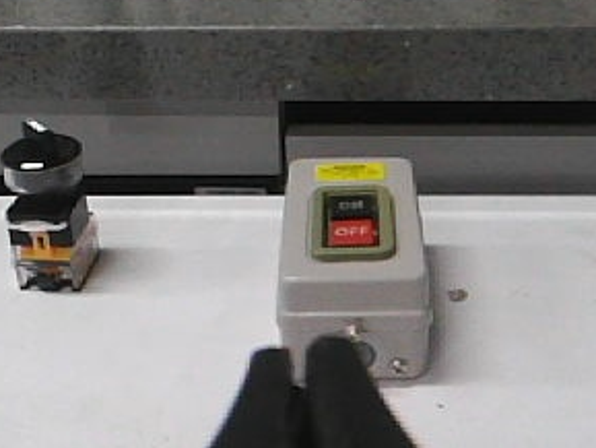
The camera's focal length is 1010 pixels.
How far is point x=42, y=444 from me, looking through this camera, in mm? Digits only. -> 384
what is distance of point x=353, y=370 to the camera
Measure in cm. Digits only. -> 10.5
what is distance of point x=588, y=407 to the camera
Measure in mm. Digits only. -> 393
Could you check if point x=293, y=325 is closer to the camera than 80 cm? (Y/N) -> Y
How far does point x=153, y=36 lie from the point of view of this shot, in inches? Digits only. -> 19.5
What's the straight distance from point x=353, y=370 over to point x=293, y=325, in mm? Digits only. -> 288
